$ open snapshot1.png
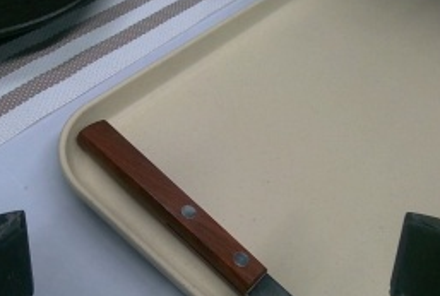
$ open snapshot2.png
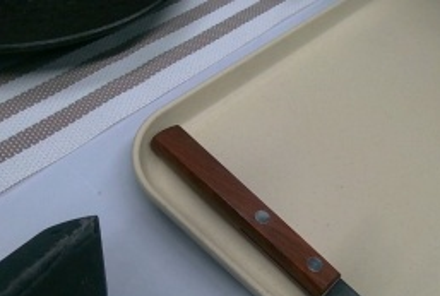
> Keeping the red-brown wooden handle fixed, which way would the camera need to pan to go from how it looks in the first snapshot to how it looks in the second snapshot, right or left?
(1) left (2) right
1
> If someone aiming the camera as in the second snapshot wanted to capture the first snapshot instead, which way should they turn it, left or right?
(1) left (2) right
2
